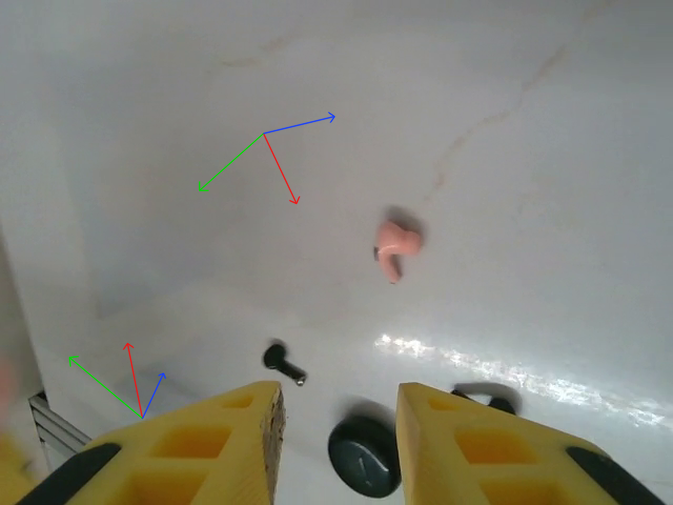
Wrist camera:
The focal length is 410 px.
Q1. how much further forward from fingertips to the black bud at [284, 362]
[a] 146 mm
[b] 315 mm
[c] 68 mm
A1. a

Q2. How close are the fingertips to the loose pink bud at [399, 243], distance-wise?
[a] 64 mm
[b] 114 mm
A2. b

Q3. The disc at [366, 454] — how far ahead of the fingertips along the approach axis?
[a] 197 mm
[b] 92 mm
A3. b

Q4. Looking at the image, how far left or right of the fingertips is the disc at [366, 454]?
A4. Right 16 mm.

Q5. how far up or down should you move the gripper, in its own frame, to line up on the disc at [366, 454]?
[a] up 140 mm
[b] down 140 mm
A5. b

